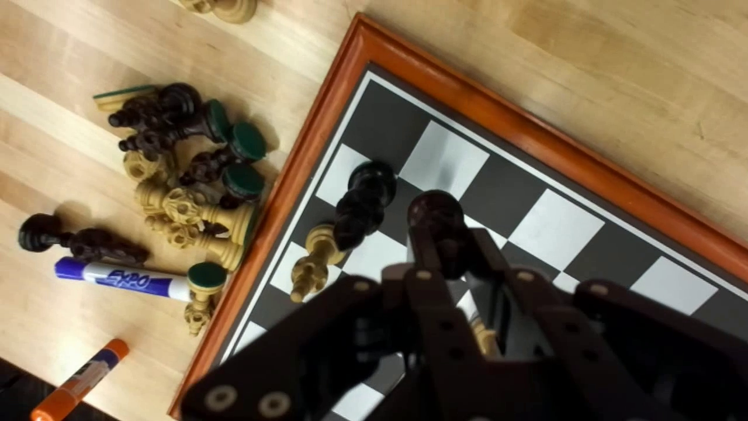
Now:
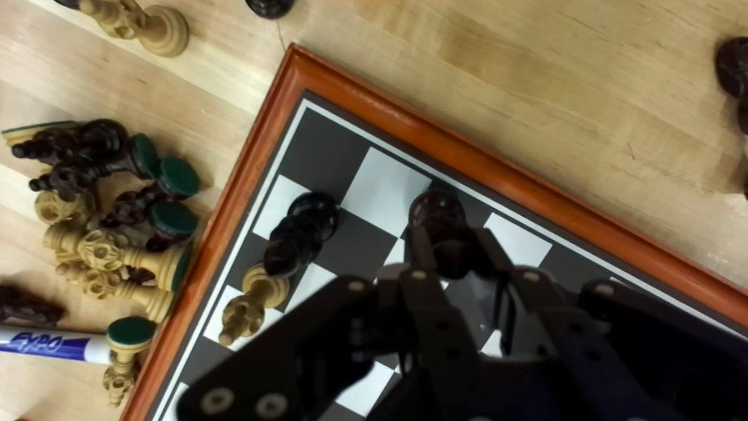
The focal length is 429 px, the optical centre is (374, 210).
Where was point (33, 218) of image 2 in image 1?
[120, 173]
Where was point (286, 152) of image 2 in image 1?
[349, 123]
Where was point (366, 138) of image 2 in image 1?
[426, 111]
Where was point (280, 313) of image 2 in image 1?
[338, 269]
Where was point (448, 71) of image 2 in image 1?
[514, 43]
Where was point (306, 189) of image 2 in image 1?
[366, 158]
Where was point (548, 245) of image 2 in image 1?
[600, 223]
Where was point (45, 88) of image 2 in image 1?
[125, 51]
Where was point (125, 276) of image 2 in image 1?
[201, 228]
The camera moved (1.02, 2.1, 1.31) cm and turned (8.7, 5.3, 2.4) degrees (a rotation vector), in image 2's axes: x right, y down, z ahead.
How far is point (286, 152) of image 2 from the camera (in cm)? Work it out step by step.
In image 1: (349, 123)
Lens distortion: small
Corrected for the turn = (349, 123) rotated by (-8.7, -5.3, -2.4) degrees = (307, 191)
Shift in y = 191 - 152 = 39 px
Pixels from centre = 191 - 210 = -19 px
Depth = (focal length * move down - pixels from centre * move ahead) / shift = (429 * 2.1 - (-19) * 1.31) / 39 = (900.9 - (-24.89)) / 39 = 925.79 / 39 = 23.7 cm
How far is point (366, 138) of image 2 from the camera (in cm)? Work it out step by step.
In image 1: (426, 111)
Lens distortion: small
Corrected for the turn = (426, 111) rotated by (-8.7, -5.3, -2.4) degrees = (383, 177)
Shift in y = 177 - 138 = 39 px
Pixels from centre = 177 - 210 = -33 px
Depth = (focal length * move down - pixels from centre * move ahead) / shift = (429 * 2.1 - (-33) * 1.31) / 39 = (900.9 - (-43.23)) / 39 = 944.13 / 39 = 24.2 cm
